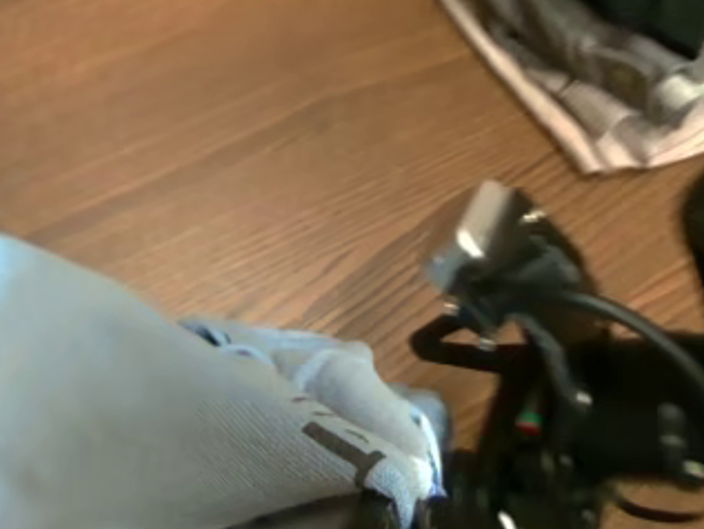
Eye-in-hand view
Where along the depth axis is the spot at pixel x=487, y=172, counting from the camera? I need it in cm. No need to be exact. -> The camera is 50 cm from the spot at pixel x=487, y=172.
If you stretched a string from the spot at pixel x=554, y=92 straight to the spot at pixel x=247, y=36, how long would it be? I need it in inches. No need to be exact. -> About 9 in, straight-line.
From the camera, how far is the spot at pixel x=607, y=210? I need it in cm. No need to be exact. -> Roughly 51 cm from the viewpoint.
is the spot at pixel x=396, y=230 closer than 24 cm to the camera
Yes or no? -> No.
